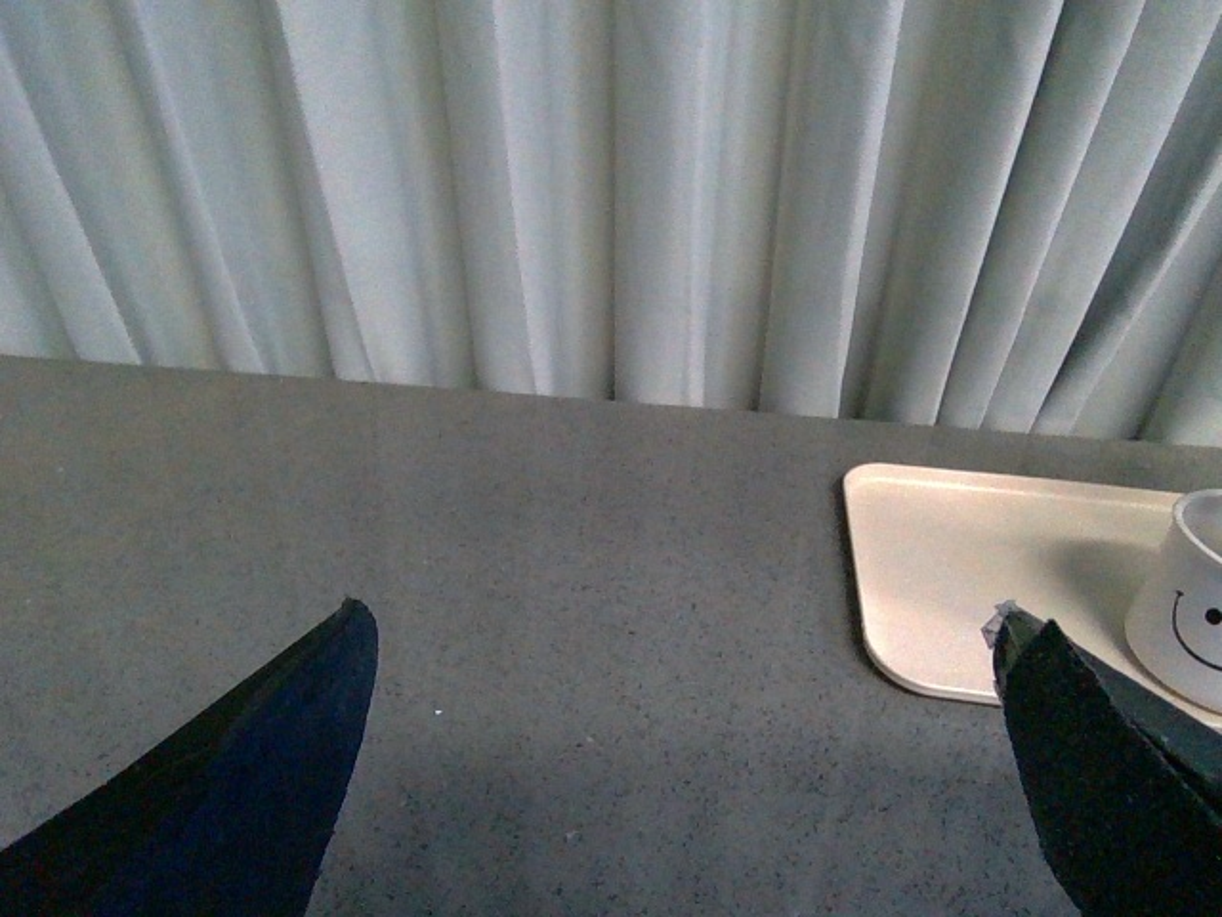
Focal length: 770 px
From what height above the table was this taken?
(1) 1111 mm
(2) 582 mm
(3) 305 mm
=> 3
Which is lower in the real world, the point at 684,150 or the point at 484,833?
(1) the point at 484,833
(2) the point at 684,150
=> 1
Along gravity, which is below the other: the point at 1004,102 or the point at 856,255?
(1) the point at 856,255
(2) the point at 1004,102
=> 1
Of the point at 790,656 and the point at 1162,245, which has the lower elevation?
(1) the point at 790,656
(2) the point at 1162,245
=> 1
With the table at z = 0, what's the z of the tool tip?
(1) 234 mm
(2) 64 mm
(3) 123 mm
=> 1
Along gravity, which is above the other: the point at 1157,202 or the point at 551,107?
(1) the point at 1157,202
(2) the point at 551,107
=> 2
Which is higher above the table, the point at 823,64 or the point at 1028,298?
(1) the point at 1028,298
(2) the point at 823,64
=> 2
